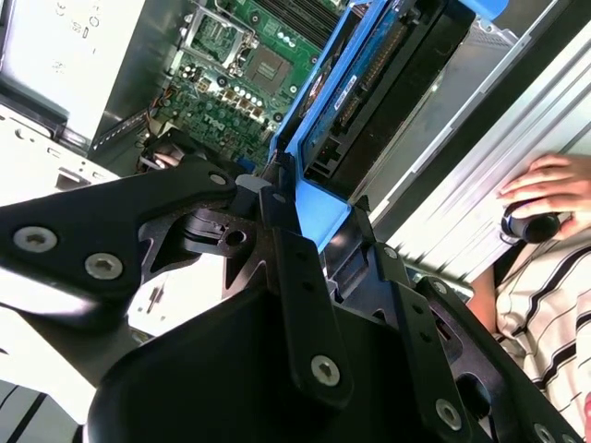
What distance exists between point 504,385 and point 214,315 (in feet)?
0.238

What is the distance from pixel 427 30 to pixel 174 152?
0.280 m

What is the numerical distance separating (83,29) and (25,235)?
0.863 feet

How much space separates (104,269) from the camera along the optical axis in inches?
2.60

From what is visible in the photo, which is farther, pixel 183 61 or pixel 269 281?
pixel 183 61

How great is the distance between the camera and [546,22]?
9.62 inches

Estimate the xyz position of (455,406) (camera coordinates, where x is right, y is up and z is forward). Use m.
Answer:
(0.032, -0.037, 0.071)

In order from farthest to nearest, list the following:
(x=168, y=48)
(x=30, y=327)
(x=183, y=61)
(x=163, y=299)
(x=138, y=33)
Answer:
1. (x=163, y=299)
2. (x=183, y=61)
3. (x=168, y=48)
4. (x=138, y=33)
5. (x=30, y=327)

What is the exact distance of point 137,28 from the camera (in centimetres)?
26.4

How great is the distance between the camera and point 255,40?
39.1cm

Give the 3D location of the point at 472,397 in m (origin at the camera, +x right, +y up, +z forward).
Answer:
(0.048, -0.048, 0.097)

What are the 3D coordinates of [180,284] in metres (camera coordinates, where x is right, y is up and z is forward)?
(-0.180, -0.103, 0.578)

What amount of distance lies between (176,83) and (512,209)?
45.0 cm

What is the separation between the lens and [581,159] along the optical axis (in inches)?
17.88

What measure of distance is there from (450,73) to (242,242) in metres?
0.363

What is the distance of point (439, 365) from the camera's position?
0.260 ft

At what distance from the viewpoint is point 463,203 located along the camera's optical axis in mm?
504

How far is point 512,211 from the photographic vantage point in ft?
1.564

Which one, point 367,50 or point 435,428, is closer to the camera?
point 435,428

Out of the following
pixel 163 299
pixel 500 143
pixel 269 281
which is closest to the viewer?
pixel 269 281

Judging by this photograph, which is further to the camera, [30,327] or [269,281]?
[269,281]

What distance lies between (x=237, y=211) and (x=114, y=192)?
0.115 feet

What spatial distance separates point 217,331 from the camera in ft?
0.228
